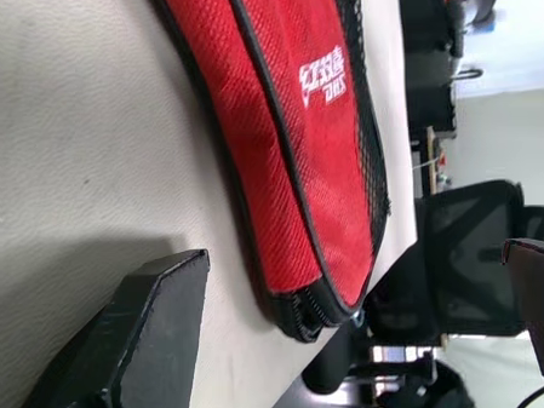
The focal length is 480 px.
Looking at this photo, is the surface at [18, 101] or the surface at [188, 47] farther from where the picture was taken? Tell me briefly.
That would be the surface at [188, 47].
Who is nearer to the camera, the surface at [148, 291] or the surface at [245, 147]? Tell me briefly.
Closer: the surface at [148, 291]
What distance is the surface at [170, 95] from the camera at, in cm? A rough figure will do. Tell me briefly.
Its depth is about 11 centimeters.
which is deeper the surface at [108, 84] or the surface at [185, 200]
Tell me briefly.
The surface at [185, 200].
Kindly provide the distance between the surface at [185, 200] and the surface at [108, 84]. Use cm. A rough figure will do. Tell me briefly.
Looks like 3 centimeters.
